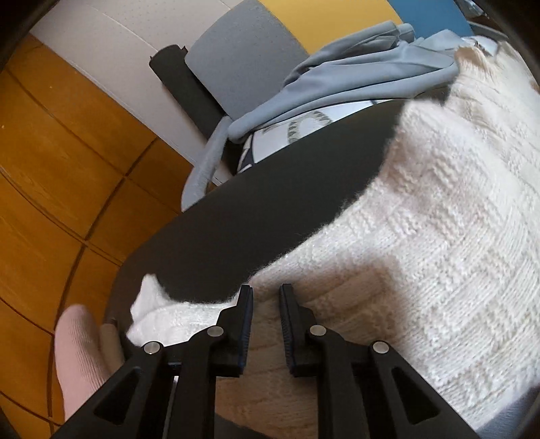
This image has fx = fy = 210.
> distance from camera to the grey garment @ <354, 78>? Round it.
I'd estimate 34 cm.
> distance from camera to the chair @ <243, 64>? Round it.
I'd estimate 53 cm.
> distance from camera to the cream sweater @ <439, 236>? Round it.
I'd estimate 8 cm.
